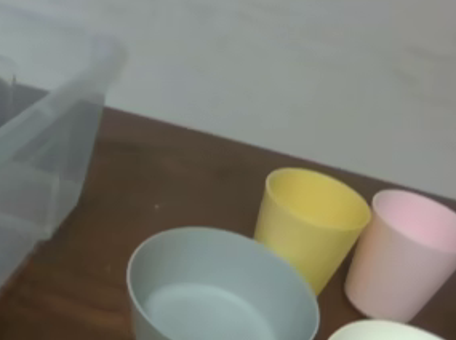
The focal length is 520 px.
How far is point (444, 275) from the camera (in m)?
0.357
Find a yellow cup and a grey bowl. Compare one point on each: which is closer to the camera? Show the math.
Yellow cup: at (317, 225), depth ≈ 33.5 cm
Grey bowl: at (224, 300), depth ≈ 37.0 cm
Comparison: 33.5 < 37.0
Closer to the camera: yellow cup
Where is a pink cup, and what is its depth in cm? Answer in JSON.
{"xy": [416, 243], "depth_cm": 34.3}
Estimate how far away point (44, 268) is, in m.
0.361
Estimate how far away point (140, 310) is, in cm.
29.6
